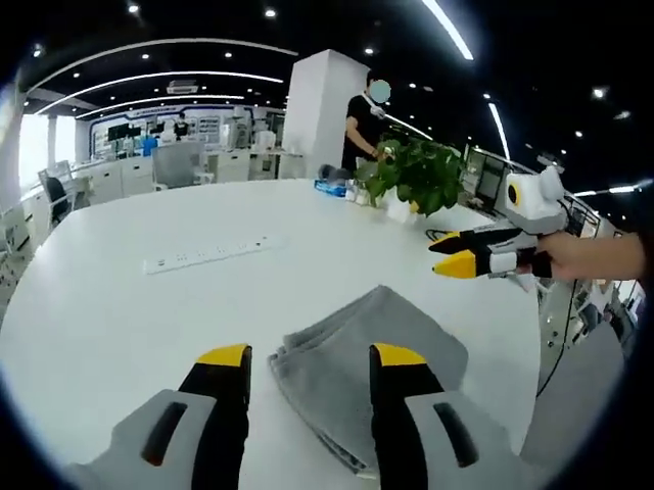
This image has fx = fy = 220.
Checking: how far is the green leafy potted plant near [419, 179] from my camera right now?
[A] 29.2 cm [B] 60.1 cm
[B] 60.1 cm
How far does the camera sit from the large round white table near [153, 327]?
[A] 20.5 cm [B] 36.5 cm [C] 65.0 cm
[A] 20.5 cm
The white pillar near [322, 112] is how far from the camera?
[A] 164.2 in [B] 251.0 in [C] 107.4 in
[C] 107.4 in
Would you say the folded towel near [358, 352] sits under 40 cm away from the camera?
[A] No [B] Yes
[B] Yes
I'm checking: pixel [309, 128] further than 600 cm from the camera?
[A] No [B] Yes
[A] No
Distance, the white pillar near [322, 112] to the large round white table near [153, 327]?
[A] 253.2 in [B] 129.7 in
[B] 129.7 in
